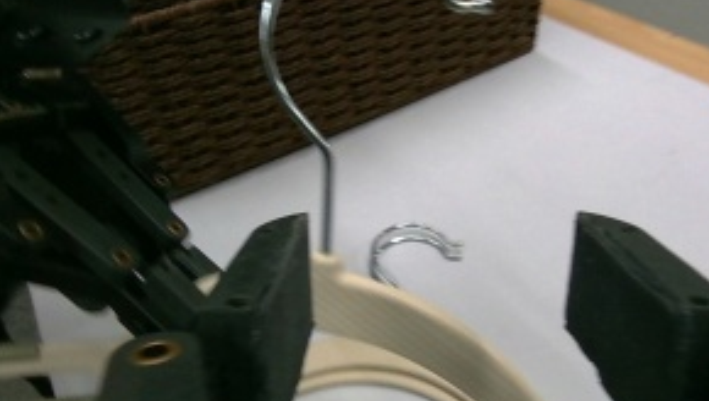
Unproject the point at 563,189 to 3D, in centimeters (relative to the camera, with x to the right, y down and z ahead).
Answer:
(13.8, -0.7, 34.2)

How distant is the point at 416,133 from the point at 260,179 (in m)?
0.122

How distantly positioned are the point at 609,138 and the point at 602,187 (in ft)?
0.182

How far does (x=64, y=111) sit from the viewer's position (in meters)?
0.178

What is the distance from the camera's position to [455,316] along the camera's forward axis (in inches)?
10.99

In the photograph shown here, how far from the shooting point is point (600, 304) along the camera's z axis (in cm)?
9.0

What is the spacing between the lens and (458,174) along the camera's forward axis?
1.195 ft

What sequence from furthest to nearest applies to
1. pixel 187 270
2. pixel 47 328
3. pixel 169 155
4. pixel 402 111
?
pixel 402 111
pixel 169 155
pixel 47 328
pixel 187 270

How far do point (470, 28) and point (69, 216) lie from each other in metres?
0.345

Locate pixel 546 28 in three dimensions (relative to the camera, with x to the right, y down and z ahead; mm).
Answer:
(187, -168, 510)

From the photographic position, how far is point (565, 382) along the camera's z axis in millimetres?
243

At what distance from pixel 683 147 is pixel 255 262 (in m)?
0.371

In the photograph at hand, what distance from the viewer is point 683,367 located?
70mm

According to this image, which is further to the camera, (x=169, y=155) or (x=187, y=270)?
(x=169, y=155)

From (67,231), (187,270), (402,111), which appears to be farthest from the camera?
(402,111)

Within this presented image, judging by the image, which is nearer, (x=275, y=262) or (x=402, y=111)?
(x=275, y=262)

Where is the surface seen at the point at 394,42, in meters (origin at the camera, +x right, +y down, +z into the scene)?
(0.030, -0.115, 0.389)

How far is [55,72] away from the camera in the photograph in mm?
183

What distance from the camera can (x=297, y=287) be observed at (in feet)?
0.297

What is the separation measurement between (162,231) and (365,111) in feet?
0.840

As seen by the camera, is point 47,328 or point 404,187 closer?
point 47,328

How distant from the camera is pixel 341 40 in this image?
1.207 ft

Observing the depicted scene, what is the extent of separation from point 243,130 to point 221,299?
304 mm
